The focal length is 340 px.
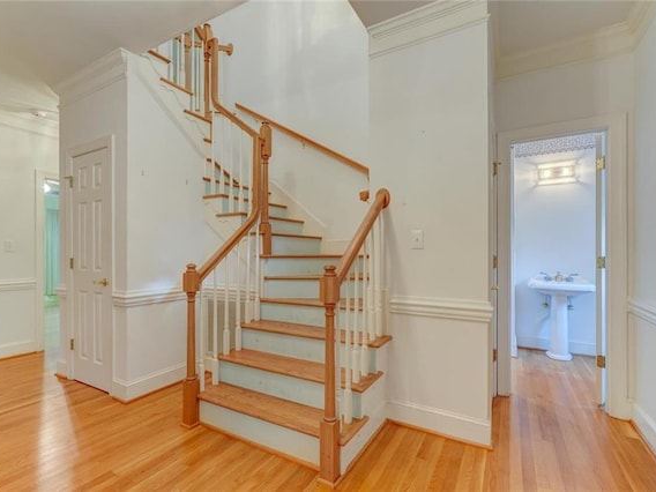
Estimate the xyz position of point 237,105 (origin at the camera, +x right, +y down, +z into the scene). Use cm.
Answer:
(-112, -172, 416)

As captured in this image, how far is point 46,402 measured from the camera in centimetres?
247

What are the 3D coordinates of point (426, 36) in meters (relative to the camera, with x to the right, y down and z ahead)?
(0.61, -1.30, 2.15)

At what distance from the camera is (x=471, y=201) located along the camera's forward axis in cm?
203

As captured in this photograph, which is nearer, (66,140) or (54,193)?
(66,140)

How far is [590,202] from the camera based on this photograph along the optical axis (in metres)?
3.91

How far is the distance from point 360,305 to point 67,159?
287cm

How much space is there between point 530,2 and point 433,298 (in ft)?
6.39

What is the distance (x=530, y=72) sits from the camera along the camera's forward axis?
107 inches

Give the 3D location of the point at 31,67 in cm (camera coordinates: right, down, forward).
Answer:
(-245, -148, 275)

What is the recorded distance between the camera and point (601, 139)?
2.58 meters

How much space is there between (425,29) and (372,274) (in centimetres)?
156

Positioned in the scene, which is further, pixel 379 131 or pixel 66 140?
pixel 66 140

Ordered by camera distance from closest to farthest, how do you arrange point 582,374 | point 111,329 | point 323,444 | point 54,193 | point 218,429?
point 323,444
point 218,429
point 111,329
point 582,374
point 54,193

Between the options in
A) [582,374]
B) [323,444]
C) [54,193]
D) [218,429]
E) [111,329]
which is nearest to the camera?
[323,444]

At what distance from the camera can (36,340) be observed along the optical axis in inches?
146

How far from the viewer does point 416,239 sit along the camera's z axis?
2.19m

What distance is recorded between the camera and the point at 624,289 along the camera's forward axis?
7.85ft

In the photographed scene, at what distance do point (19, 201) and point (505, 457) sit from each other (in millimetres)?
4957

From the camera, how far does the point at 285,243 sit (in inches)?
126

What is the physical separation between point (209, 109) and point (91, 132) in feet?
3.35

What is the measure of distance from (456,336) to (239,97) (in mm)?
3764
